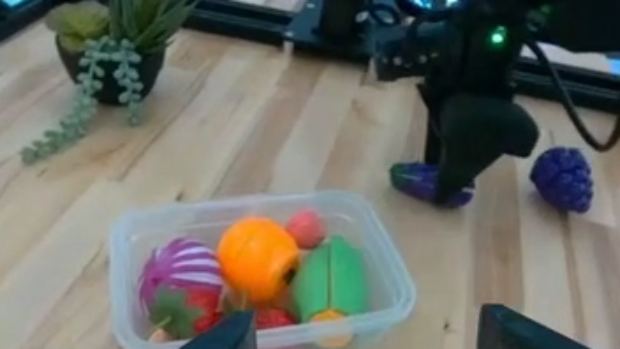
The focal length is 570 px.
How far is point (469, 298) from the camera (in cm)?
41.7
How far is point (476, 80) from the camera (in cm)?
41.9
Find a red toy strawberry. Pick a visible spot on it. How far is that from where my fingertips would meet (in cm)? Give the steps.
Where the fingertips would meet: pixel (364, 333), depth ≈ 11.0 cm
Red toy strawberry: pixel (187, 314), depth ≈ 31.2 cm
Ahead = object depth − fingertip depth = 31.2 − 11.0 = 20.2 cm
Right of the fingertips ≈ -7.8 cm
Down from the fingertips ≈ 2.5 cm
Total distance = √(ahead² + right² + down²) = √(20.2² + (-7.8)² + 2.5²) = 21.8 cm
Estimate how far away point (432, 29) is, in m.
0.416
